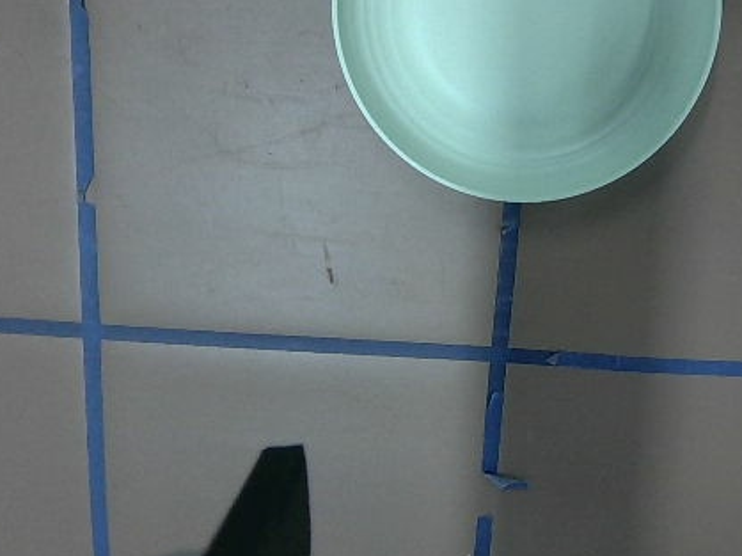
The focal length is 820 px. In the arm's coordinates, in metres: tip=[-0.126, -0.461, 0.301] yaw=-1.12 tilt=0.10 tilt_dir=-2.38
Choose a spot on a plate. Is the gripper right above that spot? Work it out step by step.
Plate: pixel (526, 7)
Going straight down, the gripper lands at: (498, 163)
Offset right in the image ≈ 0.017 m
Offset up in the image ≈ 0.084 m
Image right, in the arm's axes = (cos(yaw), sin(yaw)) = (cos(-1.12), sin(-1.12)) = (0.436, -0.900)
Image up, in the arm's axes = (-sin(yaw), cos(yaw)) = (0.900, 0.436)
Move = offset right * image right + offset up * image up = 0.017 * (0.436, -0.900) + 0.084 * (0.900, 0.436) = (0.083, 0.021) m
New position = tip + move = (-0.126, -0.461) + (0.083, 0.021) = (-0.043, -0.440) m
Distance to move = sqrt(0.083^2 + 0.021^2) = 0.086 m
Lined up (within 0.02 m)? 0.086 >= 0.02, so no
